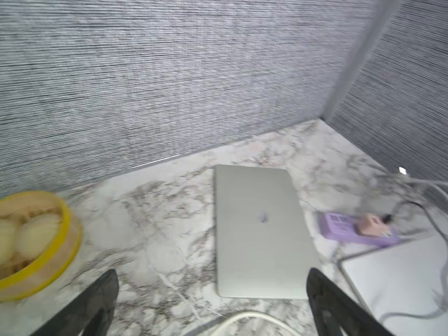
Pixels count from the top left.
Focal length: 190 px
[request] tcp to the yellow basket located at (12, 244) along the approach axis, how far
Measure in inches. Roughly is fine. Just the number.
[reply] 6
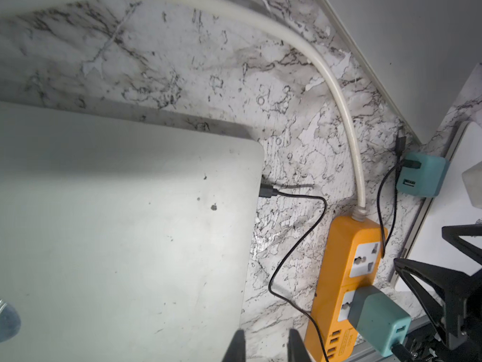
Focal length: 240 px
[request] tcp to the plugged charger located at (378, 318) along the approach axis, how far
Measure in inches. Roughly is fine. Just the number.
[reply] 3
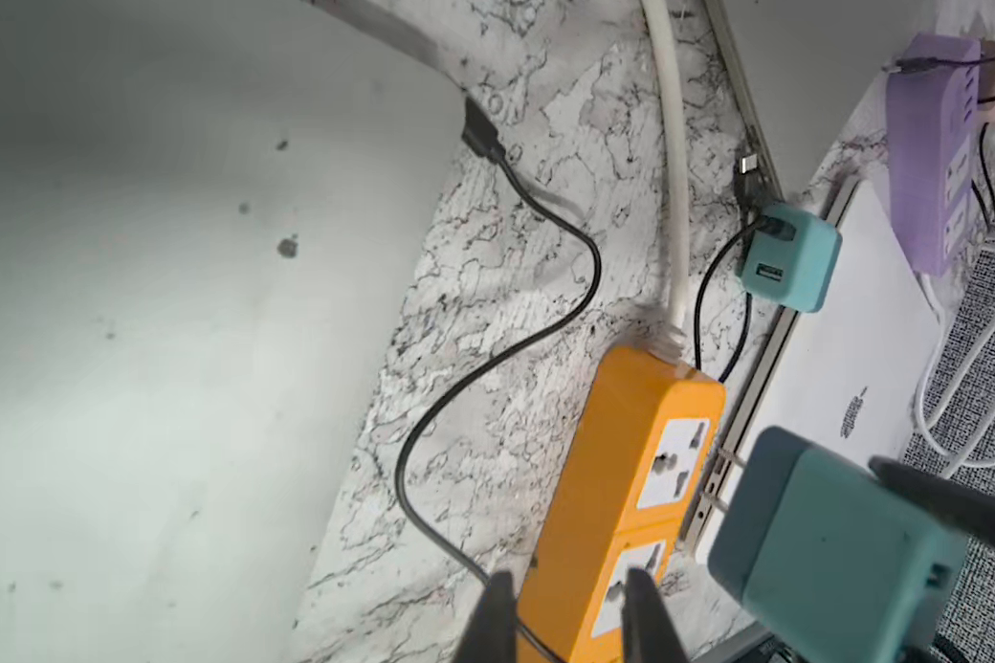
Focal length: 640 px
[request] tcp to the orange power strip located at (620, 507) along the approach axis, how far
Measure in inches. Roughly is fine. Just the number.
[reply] 4
